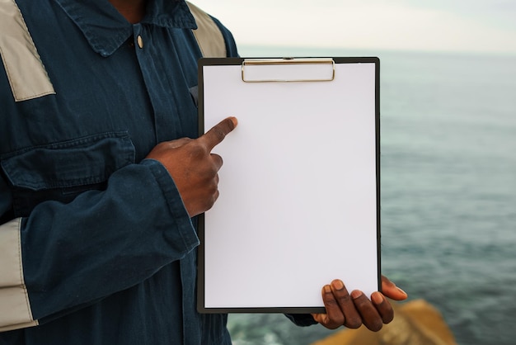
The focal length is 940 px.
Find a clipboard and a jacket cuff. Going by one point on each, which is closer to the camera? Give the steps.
Clipboard: pixel (291, 183), depth ≈ 119.4 cm
Jacket cuff: pixel (174, 202), depth ≈ 108.4 cm
Compare the depths: 108.4 < 119.4
Answer: jacket cuff
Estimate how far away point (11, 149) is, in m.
1.084
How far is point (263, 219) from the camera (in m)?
1.199
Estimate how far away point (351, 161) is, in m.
1.183
